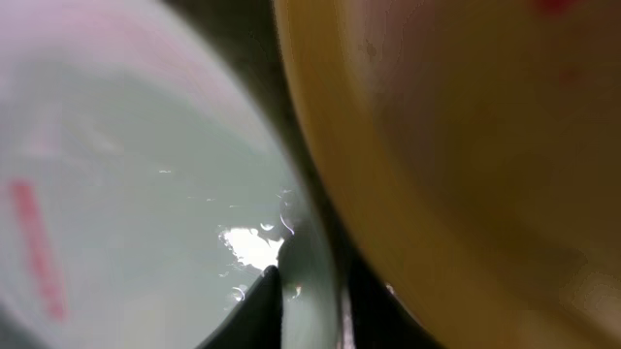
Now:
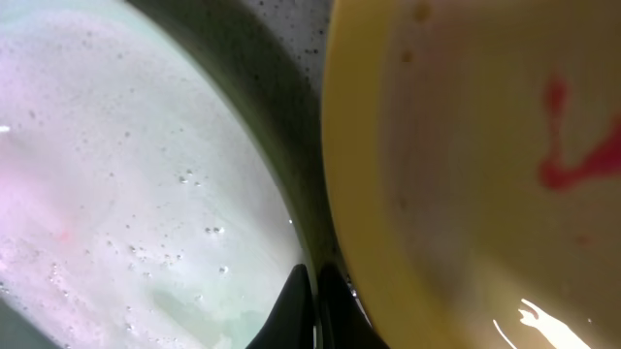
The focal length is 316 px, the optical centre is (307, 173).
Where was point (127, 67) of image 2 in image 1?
out of view
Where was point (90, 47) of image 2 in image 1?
out of view
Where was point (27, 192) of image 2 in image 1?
out of view
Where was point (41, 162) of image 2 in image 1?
out of view
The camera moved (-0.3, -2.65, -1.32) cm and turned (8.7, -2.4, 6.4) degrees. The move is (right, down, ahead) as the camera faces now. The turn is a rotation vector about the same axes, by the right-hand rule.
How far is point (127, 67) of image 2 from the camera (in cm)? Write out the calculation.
Match in image 1: out of view, so can't triangulate
Depth by eye: about 9.9 cm
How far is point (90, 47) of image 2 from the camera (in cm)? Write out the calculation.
Match in image 1: out of view, so can't triangulate
Depth by eye: about 10.1 cm
